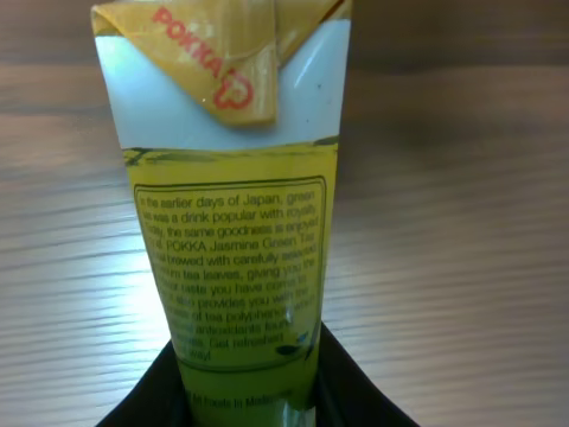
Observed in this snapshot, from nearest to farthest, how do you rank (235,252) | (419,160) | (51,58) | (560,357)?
(235,252) < (51,58) < (419,160) < (560,357)

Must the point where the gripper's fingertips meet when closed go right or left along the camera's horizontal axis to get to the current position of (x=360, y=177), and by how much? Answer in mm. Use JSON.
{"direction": "right", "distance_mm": 33}

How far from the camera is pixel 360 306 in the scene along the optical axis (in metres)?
0.13

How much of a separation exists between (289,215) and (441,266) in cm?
8.9

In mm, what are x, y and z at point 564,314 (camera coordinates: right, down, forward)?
(97, 35, 144)

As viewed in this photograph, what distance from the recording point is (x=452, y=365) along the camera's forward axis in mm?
145

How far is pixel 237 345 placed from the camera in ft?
0.21

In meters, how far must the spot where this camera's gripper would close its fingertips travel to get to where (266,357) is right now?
0.03

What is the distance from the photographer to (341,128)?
0.382 feet

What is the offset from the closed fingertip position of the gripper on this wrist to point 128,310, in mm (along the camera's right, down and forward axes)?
(-42, -2, 30)

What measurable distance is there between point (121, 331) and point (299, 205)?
0.10m

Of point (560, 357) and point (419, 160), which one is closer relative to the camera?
point (419, 160)

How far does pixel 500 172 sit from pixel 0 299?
16.6 cm

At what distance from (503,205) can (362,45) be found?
6.8 centimetres

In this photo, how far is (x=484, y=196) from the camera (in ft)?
0.42

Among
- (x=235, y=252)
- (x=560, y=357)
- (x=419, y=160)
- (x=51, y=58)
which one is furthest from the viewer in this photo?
(x=560, y=357)

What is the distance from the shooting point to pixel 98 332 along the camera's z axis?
12.5cm

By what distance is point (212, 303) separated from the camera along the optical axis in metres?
0.06

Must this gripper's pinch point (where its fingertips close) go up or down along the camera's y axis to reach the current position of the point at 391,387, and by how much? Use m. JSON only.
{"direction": "down", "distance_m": 0.029}

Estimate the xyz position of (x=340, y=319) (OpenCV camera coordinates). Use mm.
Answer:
(19, 36, 134)

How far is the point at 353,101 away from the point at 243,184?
0.07 metres

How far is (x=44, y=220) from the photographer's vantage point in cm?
11.2

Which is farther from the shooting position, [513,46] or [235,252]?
[513,46]

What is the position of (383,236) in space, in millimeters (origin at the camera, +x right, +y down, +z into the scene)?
(31, 7, 128)

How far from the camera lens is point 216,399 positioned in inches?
2.56

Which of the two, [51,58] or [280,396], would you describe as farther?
[51,58]

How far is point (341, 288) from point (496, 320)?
57 mm
